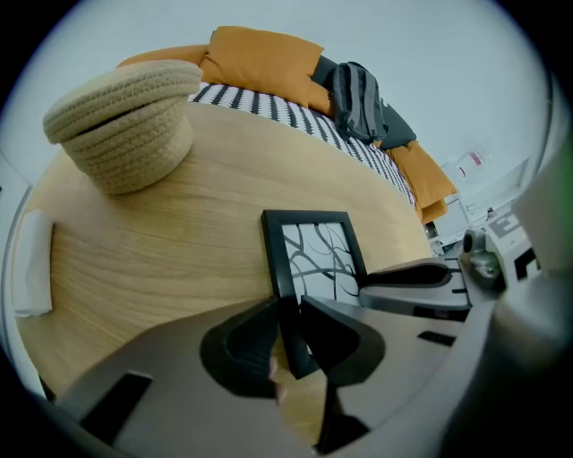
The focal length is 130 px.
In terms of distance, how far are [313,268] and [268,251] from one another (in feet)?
0.153

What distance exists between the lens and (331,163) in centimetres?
22.2

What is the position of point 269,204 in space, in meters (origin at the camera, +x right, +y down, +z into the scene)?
(-0.020, -0.027, 0.140)

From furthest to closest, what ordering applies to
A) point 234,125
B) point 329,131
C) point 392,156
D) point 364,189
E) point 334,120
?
point 392,156 → point 334,120 → point 329,131 → point 364,189 → point 234,125

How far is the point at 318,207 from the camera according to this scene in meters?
0.166

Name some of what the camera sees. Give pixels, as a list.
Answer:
- dark backpack (358, 99)

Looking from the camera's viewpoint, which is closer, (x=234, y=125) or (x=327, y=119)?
(x=234, y=125)

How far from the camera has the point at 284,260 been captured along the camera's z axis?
118 mm

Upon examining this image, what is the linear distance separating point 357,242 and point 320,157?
0.518ft

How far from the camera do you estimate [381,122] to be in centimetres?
52.2

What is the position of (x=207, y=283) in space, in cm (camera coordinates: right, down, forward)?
(-6.3, 4.2, 9.3)

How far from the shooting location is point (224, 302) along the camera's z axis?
9.2cm

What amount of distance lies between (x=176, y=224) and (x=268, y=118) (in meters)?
0.239

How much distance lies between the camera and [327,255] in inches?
5.27

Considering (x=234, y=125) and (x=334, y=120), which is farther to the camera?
(x=334, y=120)

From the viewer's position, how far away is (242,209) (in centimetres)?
12.6

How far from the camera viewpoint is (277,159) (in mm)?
171

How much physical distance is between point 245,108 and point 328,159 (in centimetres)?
34.2
